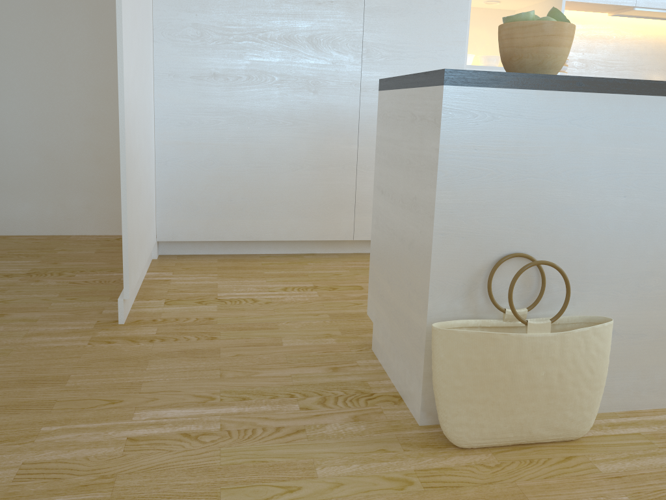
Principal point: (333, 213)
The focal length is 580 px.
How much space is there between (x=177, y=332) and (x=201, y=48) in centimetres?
155

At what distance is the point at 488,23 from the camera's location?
152 inches

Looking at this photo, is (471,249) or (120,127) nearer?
(471,249)

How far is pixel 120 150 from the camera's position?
82.4 inches

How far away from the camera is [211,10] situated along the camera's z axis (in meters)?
2.96

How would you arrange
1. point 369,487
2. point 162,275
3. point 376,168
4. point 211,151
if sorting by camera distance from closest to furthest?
point 369,487
point 376,168
point 162,275
point 211,151

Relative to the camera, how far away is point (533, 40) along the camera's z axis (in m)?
1.52

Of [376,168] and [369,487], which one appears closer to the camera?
[369,487]

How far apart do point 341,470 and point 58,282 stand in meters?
1.87

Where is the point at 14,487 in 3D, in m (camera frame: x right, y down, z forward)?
(-0.70, 0.60, 1.26)

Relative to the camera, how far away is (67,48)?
135 inches

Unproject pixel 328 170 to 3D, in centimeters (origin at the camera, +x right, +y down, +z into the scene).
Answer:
(-2, -24, 323)

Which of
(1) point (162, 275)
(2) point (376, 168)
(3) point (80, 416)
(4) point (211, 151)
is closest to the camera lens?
(3) point (80, 416)

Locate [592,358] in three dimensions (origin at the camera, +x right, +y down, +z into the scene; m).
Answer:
(0.67, 0.37, 1.49)

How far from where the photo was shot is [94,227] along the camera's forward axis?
143 inches

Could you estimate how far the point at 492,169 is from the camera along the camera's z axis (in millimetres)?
1478

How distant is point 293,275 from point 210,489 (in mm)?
1682

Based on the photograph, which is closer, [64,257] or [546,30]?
[546,30]

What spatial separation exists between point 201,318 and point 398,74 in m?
1.74

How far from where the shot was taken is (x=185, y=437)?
147 cm

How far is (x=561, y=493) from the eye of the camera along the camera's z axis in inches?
51.8

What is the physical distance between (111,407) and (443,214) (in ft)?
3.48

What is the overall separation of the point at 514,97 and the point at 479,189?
9.7 inches
